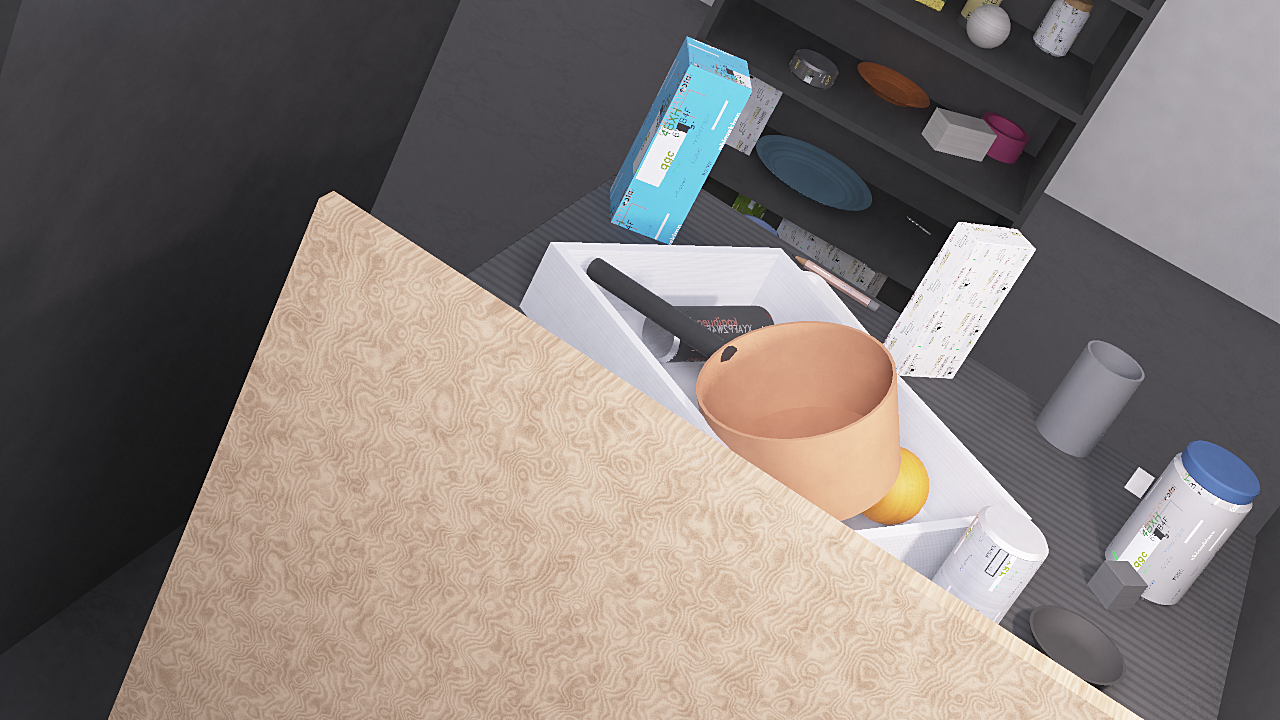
I'd like to know the width of the box @ x=679, y=141. Answer in m. Reply in plain English.
The width of the box @ x=679, y=141 is 0.08 m.
Estimate, in the real 3D scene, the distance from the mug @ x=1089, y=398 to the can @ x=993, y=561. Answer in m. Reply in plain English.
The Euclidean distance from the mug @ x=1089, y=398 to the can @ x=993, y=561 measures 0.47 m.
The box @ x=679, y=141 or the mug: which one's larger? Reply in plain English.
For the box @ x=679, y=141 versus the mug, the larger object is the box.
Depth to the can @ x=993, y=561, please. Answer in m. Reply in plain English.
From where the picture was taken, the can @ x=993, y=561 is about 1.53 m away.
Could you tell me whether the mug would fit into a gap 0.2 m wide?
yes
Let me know the depth of the bowl. Answer in m. Reply in plain English.
The bowl is at a depth of 1.68 m.
